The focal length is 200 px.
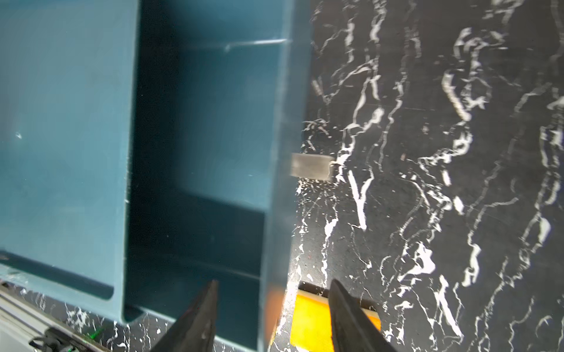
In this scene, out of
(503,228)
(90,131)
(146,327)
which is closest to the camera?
(90,131)

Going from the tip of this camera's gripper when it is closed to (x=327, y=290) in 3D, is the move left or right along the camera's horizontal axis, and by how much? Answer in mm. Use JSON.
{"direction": "right", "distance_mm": 80}

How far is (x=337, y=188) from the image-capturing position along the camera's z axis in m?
0.29

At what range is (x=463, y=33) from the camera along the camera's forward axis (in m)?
0.25

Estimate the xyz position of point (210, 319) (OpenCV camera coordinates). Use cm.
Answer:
(-2.7, 5.5, 8.3)

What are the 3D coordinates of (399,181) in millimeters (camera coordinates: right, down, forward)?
(174, 3, 272)

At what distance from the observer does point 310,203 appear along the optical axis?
0.990 feet

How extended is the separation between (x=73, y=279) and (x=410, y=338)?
0.38 metres

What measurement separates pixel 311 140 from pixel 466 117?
196 millimetres

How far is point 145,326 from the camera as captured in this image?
1.266ft

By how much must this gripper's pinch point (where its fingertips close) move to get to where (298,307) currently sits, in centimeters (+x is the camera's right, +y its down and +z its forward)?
(3.6, 12.6, 19.5)

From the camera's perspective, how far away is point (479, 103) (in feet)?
0.81

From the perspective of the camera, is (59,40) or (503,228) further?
(503,228)

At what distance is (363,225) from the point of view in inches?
11.19

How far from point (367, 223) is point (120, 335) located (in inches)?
20.49

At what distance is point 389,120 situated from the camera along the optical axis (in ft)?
0.90

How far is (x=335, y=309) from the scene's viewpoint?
0.08m

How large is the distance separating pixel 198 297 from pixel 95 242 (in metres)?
0.08

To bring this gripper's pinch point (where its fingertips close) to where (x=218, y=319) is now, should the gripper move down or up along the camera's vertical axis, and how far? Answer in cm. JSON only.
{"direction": "down", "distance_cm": 3.2}

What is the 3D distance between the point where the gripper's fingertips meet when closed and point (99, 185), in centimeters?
10.9

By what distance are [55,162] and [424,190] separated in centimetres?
36.4

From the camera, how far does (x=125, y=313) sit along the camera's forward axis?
0.378ft

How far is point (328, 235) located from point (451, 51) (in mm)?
279

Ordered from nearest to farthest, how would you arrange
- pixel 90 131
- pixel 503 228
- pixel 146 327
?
pixel 90 131 < pixel 503 228 < pixel 146 327

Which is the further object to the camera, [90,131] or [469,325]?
[469,325]

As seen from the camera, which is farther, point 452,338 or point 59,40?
point 452,338

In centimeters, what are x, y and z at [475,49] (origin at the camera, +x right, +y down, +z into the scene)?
(25.4, -15.1, 24.8)
